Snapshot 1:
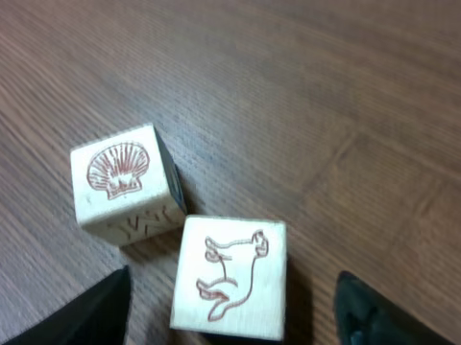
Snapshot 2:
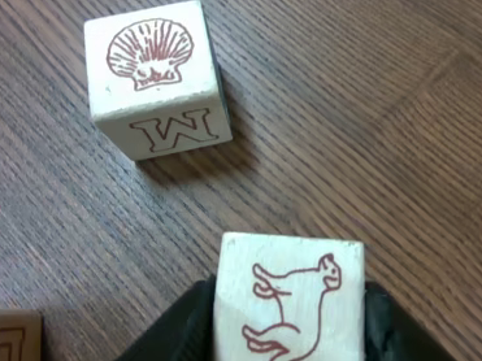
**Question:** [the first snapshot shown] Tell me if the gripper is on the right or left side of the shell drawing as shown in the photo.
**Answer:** Right.

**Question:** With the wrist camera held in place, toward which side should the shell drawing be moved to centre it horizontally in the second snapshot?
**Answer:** Right.

